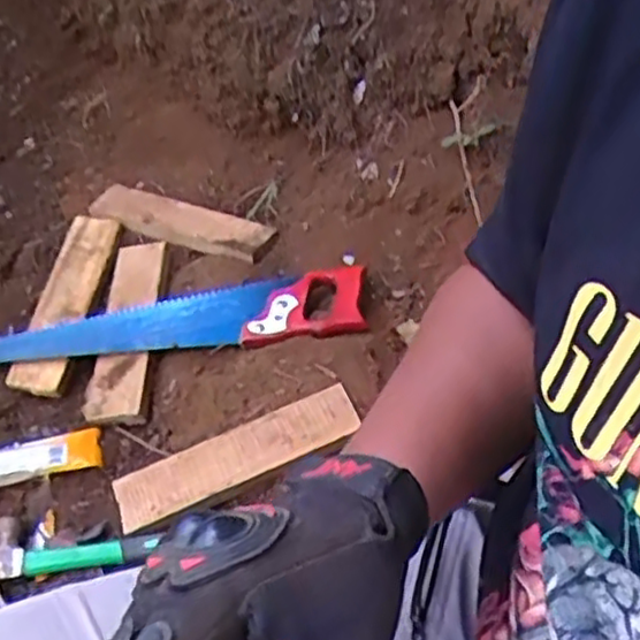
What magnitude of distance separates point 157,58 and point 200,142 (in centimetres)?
15.6

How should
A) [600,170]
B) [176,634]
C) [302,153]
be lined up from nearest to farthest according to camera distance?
1. [176,634]
2. [600,170]
3. [302,153]

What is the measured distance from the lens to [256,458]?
2.423 ft

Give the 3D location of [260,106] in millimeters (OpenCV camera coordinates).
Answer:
(-76, -274, 1005)

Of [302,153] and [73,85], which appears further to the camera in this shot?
[73,85]

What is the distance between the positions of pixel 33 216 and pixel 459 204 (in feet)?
1.880

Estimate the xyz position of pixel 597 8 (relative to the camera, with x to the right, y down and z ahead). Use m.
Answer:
(0.105, -0.117, 0.296)

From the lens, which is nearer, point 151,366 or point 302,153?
point 151,366

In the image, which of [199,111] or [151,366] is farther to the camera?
[199,111]

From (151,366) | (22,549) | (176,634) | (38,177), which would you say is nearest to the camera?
(176,634)

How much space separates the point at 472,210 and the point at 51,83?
2.220 feet

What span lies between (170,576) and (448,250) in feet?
2.145

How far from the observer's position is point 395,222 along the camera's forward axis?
35.56 inches

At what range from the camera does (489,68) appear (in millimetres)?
871

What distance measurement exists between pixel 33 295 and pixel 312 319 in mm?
367

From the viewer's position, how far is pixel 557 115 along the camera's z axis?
322 mm

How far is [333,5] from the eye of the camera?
3.004 ft

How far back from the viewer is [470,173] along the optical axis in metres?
0.878

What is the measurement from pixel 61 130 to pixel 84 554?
0.664 metres

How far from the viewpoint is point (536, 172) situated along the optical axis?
35.1cm

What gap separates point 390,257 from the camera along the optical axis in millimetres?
895

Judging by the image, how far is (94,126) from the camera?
1.092m

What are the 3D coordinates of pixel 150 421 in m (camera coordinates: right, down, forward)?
(-0.180, 0.108, 0.826)
